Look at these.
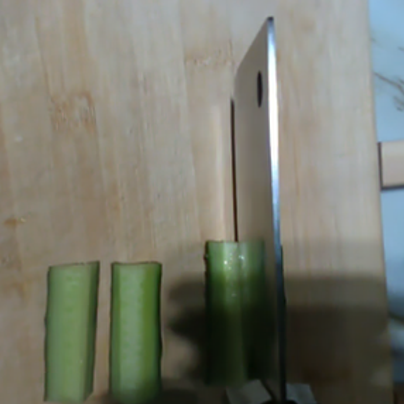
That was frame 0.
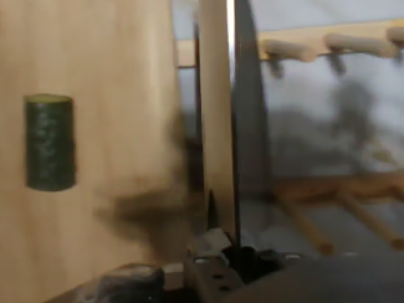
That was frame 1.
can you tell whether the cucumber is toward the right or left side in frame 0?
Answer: left
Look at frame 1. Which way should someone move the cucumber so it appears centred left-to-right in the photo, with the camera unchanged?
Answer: right
